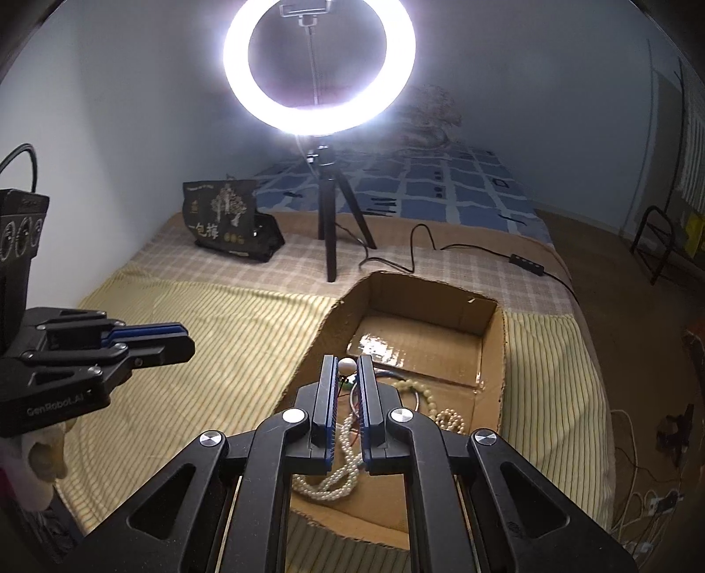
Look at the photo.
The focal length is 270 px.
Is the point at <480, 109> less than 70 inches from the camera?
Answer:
Yep
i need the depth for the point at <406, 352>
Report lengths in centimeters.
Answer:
Around 29.8 centimeters
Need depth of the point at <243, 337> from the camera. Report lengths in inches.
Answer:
Around 13.4 inches
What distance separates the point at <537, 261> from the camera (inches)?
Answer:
Around 16.5 inches
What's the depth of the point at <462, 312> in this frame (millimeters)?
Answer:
Around 299 millimeters
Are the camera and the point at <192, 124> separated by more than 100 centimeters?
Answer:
Nope
